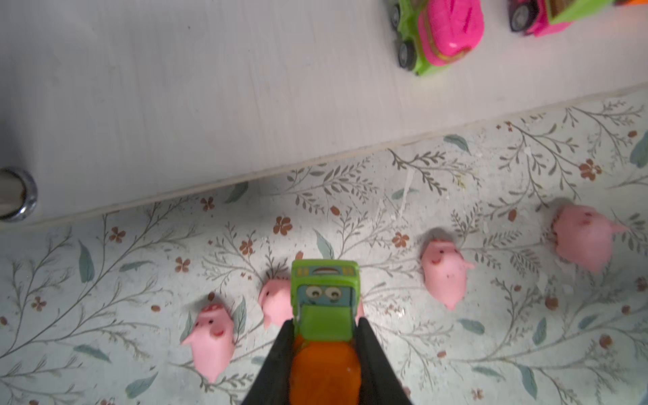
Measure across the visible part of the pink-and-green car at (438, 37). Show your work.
Physical size ~ 4.0 cm
Edges: (401, 37), (481, 37)
Size in the image = 481 - 401 = 80 px
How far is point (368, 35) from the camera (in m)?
0.136
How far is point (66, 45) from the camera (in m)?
0.136
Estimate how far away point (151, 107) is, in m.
0.136
